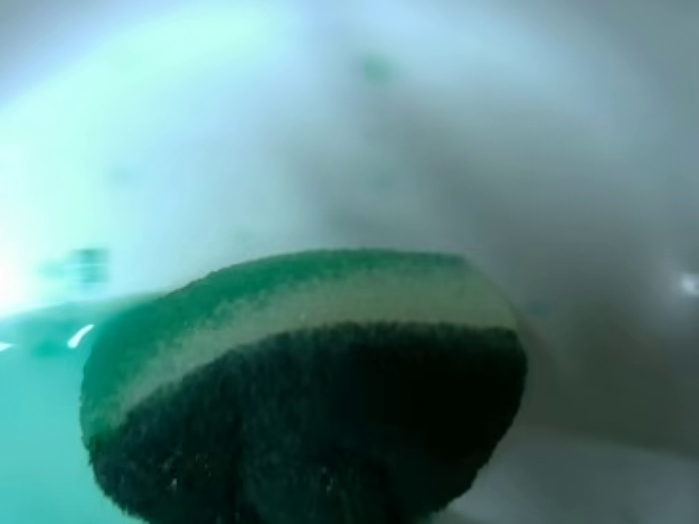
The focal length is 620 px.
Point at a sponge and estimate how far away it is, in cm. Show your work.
Position in the image: (302, 388)
Opposite edges: (93, 350), (497, 444)
Size in pixels = sqrt((497 - 93)^2 + (444 - 350)^2) = 415 px
Actual size ≈ 6.3 cm
Distance = focal length * actual size / size in pixels = 620 * 6.3 / 415 = 9.4 cm
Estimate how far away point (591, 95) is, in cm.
9.8
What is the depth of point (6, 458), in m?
0.085
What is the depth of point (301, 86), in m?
0.089
